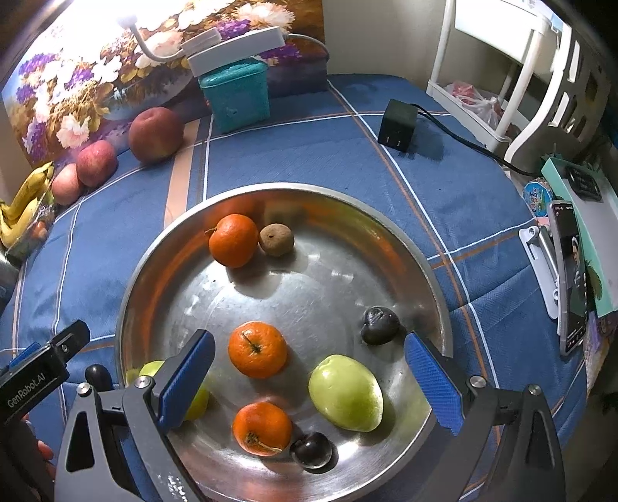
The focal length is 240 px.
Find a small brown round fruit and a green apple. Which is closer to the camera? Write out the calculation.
Small brown round fruit: pixel (275, 236), depth ≈ 16.9 cm
Green apple: pixel (344, 391), depth ≈ 11.4 cm
Depths: 11.4 < 16.9
Answer: green apple
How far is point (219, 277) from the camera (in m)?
0.181
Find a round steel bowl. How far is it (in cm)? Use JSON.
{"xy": [350, 260], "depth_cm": 18.0}
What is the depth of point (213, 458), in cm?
11.4
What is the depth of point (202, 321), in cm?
16.7
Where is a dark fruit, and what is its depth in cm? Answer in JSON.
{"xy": [312, 450], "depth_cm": 11.1}
